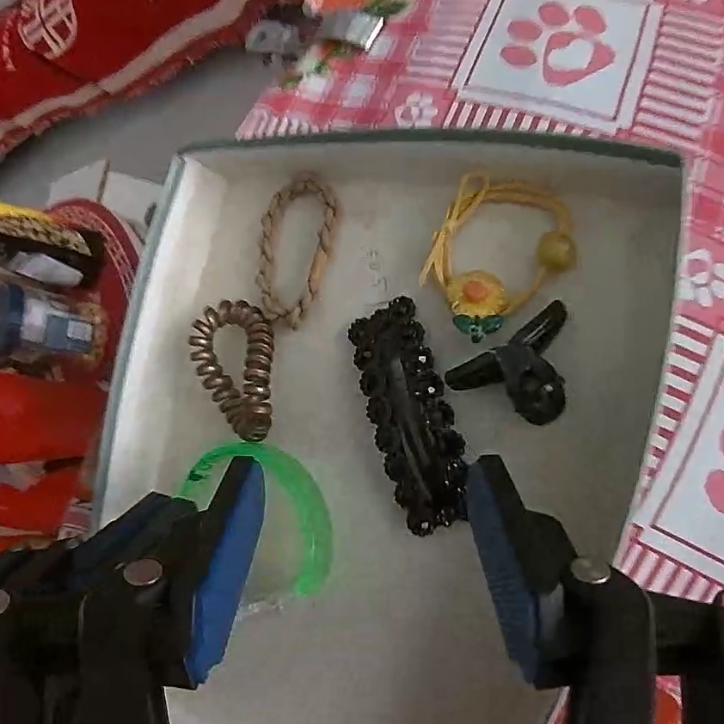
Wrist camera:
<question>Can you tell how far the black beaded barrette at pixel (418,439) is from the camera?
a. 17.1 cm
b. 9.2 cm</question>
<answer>a</answer>
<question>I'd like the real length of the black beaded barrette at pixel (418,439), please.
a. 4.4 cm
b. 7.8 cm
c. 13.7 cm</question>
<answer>b</answer>
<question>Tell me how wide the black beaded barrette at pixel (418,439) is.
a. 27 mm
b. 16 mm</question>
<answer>a</answer>
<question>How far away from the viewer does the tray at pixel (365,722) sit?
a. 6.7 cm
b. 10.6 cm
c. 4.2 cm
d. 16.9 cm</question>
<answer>d</answer>
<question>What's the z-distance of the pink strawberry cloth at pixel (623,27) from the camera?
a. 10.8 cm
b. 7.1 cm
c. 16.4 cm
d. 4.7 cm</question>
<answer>c</answer>
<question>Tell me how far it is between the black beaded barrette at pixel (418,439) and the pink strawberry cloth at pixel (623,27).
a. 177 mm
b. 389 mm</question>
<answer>a</answer>
